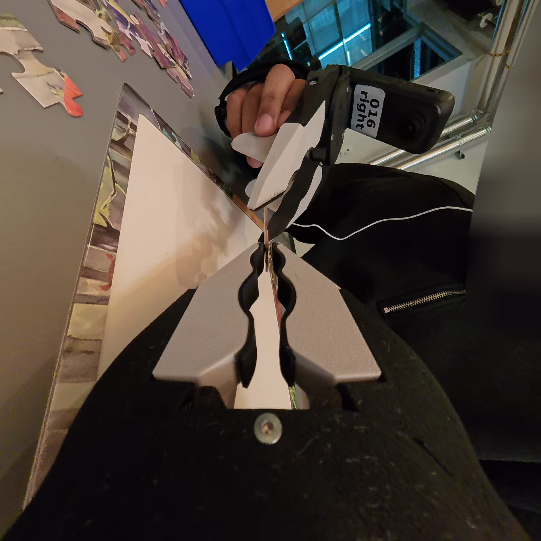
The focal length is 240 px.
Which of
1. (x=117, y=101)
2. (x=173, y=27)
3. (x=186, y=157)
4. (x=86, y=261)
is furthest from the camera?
(x=173, y=27)

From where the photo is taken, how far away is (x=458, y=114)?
105.87 inches

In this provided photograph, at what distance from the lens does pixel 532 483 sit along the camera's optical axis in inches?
8.22

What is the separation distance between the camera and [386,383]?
0.207 feet

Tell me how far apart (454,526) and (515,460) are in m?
0.29

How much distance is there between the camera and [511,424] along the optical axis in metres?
0.23

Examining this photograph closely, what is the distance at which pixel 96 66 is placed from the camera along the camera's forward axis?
0.477 ft

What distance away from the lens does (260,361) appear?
0.21 metres

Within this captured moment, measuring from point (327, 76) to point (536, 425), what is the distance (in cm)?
35.3

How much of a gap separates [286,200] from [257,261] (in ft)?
0.32

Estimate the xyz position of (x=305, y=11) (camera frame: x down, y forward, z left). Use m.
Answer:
(-4.783, 4.282, -0.643)

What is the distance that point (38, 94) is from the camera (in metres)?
0.11

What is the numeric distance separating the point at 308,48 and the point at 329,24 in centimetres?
49.2

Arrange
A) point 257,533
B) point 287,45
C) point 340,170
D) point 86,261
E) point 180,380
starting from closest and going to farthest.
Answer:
1. point 257,533
2. point 180,380
3. point 86,261
4. point 340,170
5. point 287,45

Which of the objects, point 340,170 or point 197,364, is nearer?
point 197,364

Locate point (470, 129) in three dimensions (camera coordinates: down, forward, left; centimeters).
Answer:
(-155.7, 256.2, -219.8)

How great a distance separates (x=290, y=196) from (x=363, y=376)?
163 mm

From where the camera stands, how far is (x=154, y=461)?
0.05 m

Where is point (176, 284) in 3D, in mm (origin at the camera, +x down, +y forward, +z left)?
(9, 148, 59)

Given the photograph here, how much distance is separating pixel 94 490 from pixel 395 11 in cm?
567.4

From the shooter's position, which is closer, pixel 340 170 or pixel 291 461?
pixel 291 461

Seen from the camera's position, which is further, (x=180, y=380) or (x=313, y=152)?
(x=313, y=152)

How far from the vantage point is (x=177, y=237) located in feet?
0.53
